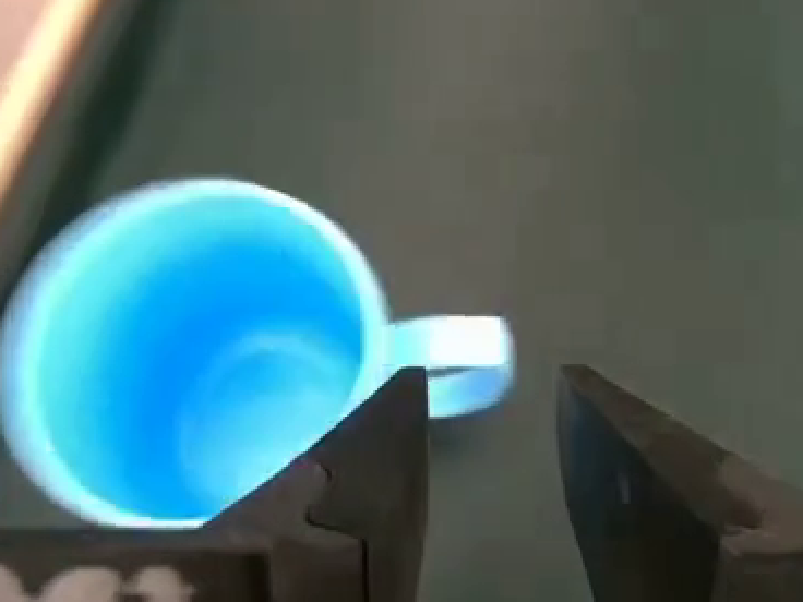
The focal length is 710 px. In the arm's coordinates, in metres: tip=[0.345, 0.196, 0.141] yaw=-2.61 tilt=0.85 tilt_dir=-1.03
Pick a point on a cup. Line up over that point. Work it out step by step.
Cup: at (188, 367)
Going straight down, the gripper lands at: (471, 540)
Error right in the image ≈ -0.094 m
Error up in the image ≈ 0.052 m
Image right, in the arm's axes = (cos(yaw), sin(yaw)) = (cos(-2.61), sin(-2.61)) = (-0.862, -0.507)
Image up, in the arm's axes = (-sin(yaw), cos(yaw)) = (0.507, -0.862)
Move = error right * image right + error up * image up = -0.094 * (-0.862, -0.507) + 0.052 * (0.507, -0.862) = (0.107, 0.003) m
New position = tip + move = (0.345, 0.196) + (0.107, 0.003) = (0.452, 0.199) m
Length of the move = sqrt(0.107^2 + 0.003^2) = 0.107 m
Lined up already (within 0.02 m)? 0.107 >= 0.02, so no
